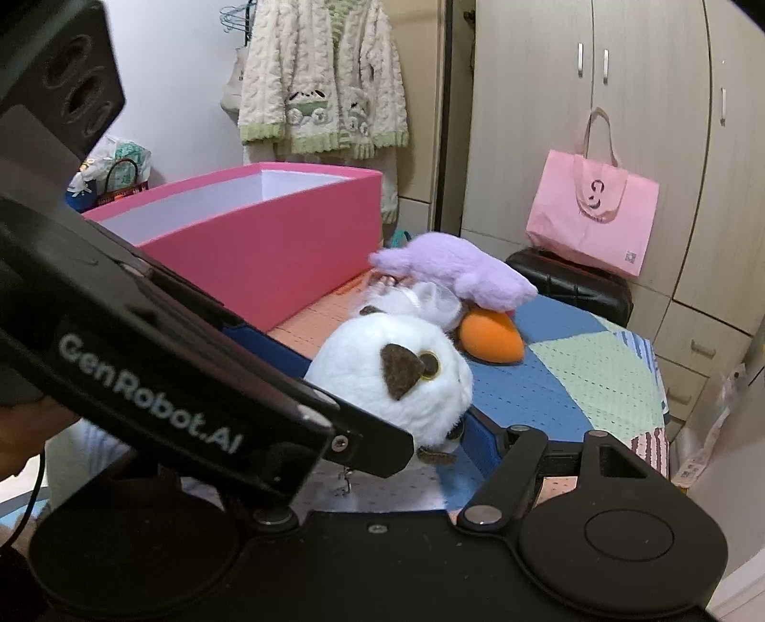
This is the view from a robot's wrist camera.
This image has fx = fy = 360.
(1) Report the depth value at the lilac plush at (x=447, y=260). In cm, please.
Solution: approx. 24.3 centimetres
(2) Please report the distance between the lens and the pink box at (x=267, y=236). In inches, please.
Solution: approx. 9.9 inches
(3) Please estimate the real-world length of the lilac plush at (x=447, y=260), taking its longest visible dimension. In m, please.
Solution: approx. 0.103 metres
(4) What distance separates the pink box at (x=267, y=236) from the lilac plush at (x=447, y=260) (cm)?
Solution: approx. 13.4 centimetres
